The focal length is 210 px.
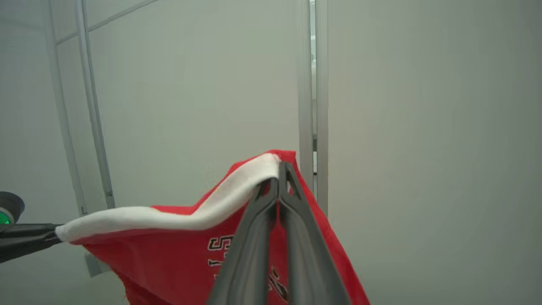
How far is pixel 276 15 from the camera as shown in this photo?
1.600 ft

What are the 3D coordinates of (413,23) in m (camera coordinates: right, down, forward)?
(0.275, -0.244, 0.390)

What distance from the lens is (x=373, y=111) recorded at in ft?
1.474

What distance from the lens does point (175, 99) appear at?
0.629 m

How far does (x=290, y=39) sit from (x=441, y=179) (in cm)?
44.3

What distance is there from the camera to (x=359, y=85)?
0.452 metres

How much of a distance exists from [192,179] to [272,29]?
48.8 centimetres

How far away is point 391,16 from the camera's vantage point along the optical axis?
1.327ft

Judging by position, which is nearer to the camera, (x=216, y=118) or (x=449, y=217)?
(x=449, y=217)

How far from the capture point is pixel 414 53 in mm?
398

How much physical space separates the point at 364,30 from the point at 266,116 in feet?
0.934

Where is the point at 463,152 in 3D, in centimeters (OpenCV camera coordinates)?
(37.2, 0.3, 39.1)

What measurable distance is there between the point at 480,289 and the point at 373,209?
268 mm

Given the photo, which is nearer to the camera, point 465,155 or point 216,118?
point 465,155

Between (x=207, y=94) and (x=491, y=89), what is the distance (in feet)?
2.033

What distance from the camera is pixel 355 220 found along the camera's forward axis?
1.679ft

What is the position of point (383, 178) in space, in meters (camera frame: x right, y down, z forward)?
(0.253, 0.061, 0.464)

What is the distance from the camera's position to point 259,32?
51.0cm

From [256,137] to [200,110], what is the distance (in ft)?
0.620

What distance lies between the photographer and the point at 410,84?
411 mm
